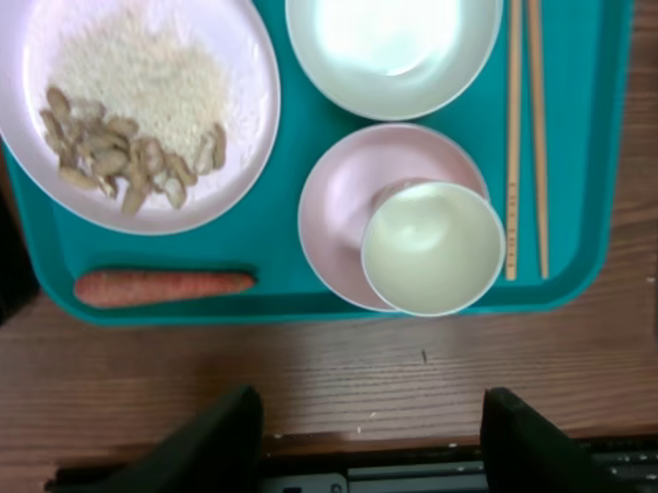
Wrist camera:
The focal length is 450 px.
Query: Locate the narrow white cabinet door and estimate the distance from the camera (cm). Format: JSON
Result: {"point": null, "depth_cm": null}
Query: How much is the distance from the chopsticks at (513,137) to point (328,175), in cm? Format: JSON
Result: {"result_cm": 13.2}
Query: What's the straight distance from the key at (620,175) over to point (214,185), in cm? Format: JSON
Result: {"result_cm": null}
